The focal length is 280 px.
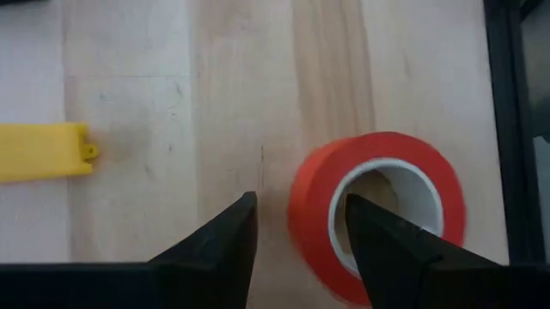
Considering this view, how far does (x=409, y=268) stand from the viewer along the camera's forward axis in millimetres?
63

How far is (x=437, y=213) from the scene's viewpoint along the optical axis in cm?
10.1

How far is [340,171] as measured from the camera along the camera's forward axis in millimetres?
96

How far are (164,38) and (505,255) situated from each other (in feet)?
0.628

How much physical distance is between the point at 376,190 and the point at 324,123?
0.123 feet

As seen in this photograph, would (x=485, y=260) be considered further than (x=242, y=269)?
No

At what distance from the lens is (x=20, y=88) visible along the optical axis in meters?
0.102

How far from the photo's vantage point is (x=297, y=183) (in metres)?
0.111

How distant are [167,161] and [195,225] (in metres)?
0.028

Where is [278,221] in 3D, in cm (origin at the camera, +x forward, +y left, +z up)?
(11.9, 0.0, -2.7)

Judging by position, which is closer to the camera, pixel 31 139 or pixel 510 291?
pixel 510 291

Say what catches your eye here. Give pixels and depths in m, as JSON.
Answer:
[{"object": "small yellow block", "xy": [43, 154], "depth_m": 0.090}, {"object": "red tape roll", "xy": [385, 146], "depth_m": 0.099}, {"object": "dark frame rail", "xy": [516, 129], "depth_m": 0.138}]

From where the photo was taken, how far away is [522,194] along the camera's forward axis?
136mm

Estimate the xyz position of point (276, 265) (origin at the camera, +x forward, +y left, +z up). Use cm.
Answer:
(11.8, 0.0, -4.6)

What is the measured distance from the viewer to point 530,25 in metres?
0.142

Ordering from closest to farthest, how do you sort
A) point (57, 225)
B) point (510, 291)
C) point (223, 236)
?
point (510, 291), point (223, 236), point (57, 225)

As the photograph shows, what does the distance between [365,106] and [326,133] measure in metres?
0.023

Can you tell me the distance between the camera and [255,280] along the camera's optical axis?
11.6 cm
